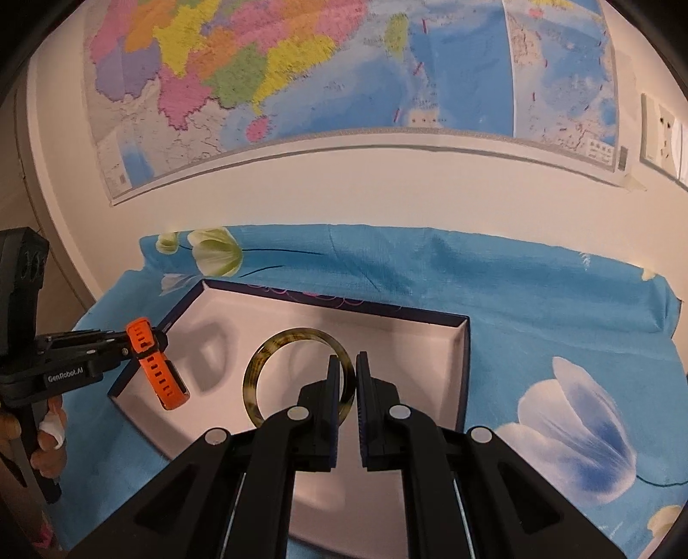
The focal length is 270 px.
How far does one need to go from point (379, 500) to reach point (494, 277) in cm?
24.3

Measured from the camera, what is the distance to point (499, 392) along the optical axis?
0.17 meters

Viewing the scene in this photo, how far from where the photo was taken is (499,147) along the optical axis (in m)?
0.19

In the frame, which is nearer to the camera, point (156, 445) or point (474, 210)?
point (156, 445)

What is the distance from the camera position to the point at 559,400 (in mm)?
149

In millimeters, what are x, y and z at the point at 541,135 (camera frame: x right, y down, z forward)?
(190, -158, 166)

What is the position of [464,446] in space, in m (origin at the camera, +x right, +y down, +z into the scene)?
(0.035, 0.044, 0.062)

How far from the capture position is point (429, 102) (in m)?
0.19

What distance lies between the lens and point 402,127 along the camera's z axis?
0.21 meters

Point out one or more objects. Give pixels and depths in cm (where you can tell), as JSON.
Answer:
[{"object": "map", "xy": [301, 65]}, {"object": "box", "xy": [409, 344], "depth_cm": 21.8}, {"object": "mottled yellow-brown bangle", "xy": [275, 344]}]

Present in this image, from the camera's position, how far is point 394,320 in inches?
8.82

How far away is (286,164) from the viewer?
0.28 m

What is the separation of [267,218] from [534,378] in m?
0.36

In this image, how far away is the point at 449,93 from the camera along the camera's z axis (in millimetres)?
176

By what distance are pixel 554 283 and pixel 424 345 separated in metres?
0.18

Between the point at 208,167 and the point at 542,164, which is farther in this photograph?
the point at 208,167

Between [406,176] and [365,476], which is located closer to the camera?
[365,476]

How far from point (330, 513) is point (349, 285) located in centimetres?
24.3
